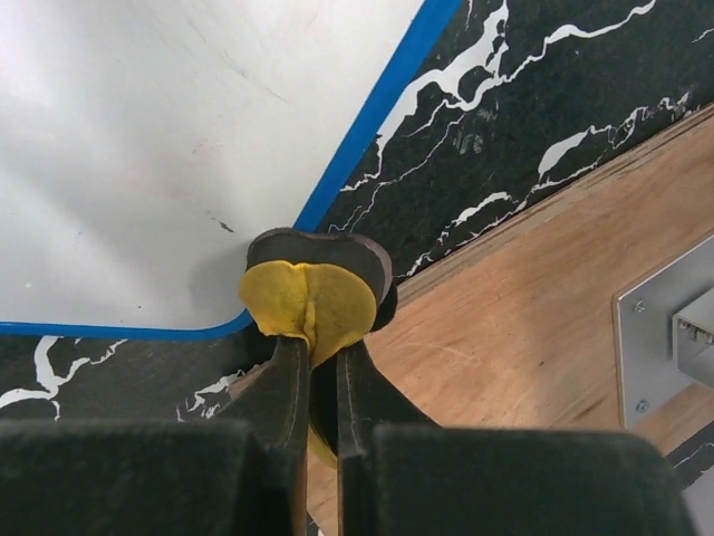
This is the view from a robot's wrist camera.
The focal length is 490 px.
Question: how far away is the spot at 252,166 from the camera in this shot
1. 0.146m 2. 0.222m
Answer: 1.

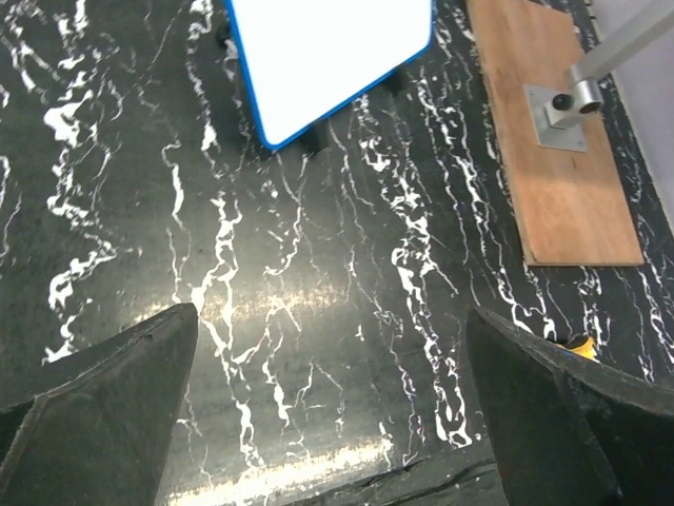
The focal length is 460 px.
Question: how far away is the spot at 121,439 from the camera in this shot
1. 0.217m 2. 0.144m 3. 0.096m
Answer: 3.

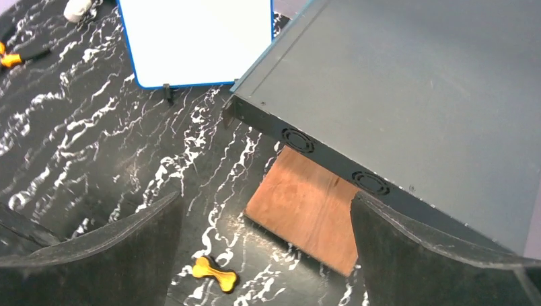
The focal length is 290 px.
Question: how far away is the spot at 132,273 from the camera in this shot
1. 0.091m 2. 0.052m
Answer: 1.

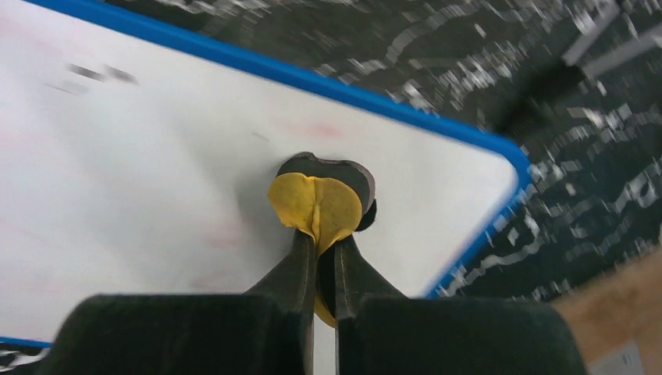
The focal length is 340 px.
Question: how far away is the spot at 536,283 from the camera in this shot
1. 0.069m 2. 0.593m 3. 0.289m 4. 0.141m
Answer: 3.

